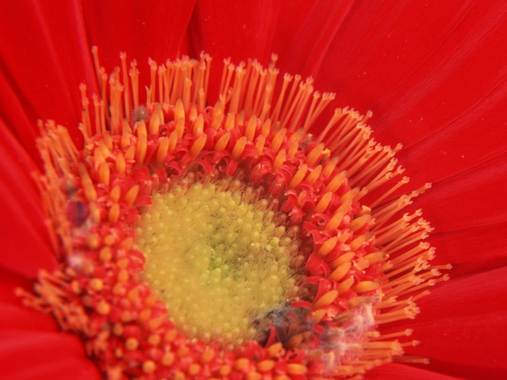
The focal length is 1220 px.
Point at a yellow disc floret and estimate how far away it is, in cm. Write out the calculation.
Location: (215, 259)
Edge pixels: (152, 197), (267, 313)
Size in the image = sqrt((267 - 152)^2 + (313 - 197)^2) = 163 px
True size: about 1.3 cm
Depth = focal length * true size / size in the image = 1220 * 1.3 / 163 = 9.7 cm
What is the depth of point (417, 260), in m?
0.101
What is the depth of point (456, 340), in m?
0.093
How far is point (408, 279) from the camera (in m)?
0.101
